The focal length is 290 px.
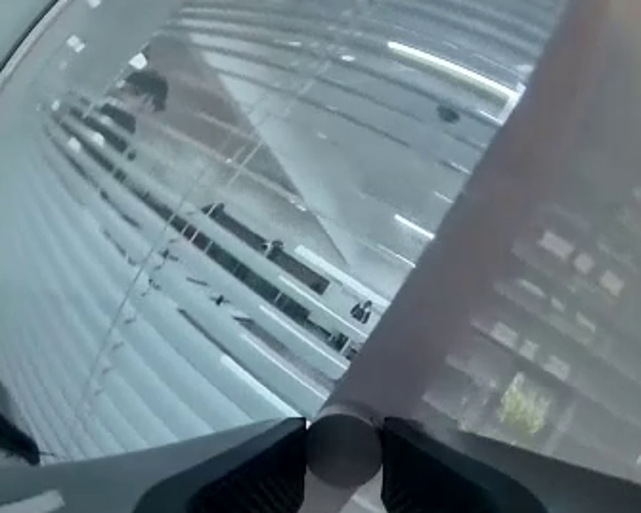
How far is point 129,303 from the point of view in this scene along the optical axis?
0.545 feet

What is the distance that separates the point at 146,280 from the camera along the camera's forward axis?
168 millimetres

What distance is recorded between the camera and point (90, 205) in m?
0.203

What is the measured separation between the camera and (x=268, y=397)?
0.129 m

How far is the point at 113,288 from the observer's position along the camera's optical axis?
0.174 m

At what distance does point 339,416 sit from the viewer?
0.299ft

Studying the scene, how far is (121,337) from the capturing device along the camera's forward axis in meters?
0.161

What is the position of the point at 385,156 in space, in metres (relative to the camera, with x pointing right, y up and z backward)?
(0.034, 0.055, -0.150)

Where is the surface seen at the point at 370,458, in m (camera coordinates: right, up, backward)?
(0.016, -0.071, -0.086)

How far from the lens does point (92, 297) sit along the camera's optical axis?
0.176 m

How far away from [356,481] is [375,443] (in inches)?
0.71

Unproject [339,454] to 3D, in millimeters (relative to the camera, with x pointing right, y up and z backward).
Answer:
(6, -70, -89)

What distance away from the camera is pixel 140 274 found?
0.558 feet
